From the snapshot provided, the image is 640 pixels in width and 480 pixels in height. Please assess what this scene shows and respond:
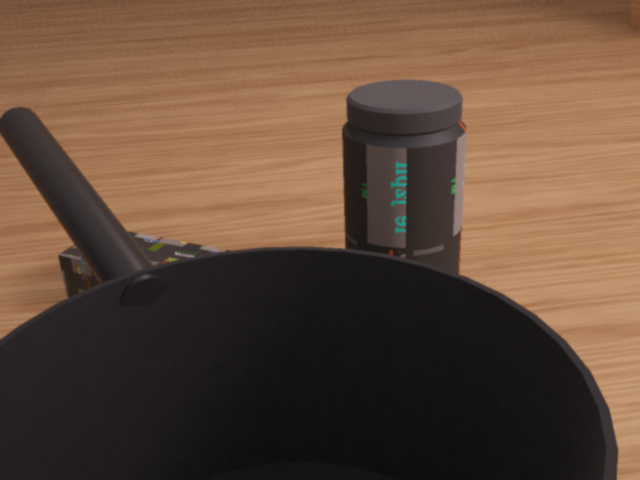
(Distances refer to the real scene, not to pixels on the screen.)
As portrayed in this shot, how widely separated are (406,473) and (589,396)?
139 mm

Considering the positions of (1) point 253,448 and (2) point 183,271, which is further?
(1) point 253,448

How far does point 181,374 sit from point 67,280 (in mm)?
202

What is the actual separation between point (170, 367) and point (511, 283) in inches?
10.67

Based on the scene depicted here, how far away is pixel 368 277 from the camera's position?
314 mm

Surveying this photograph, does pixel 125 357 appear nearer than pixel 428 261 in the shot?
Yes

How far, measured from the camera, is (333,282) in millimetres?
321

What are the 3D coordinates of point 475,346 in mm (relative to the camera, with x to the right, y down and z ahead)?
(59, 41, 294)

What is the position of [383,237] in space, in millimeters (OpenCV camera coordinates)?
(36, -1, 436)

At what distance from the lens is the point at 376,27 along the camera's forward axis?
1.329m

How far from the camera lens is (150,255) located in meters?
0.486

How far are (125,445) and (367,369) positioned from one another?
107mm

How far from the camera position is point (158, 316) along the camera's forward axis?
0.314 metres

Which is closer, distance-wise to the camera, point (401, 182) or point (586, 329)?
point (401, 182)

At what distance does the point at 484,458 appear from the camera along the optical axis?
307 millimetres

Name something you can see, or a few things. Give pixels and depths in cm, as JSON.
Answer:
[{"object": "jar", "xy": [405, 171], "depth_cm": 41.6}]

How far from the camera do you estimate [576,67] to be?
1029 millimetres

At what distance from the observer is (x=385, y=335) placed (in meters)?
0.323
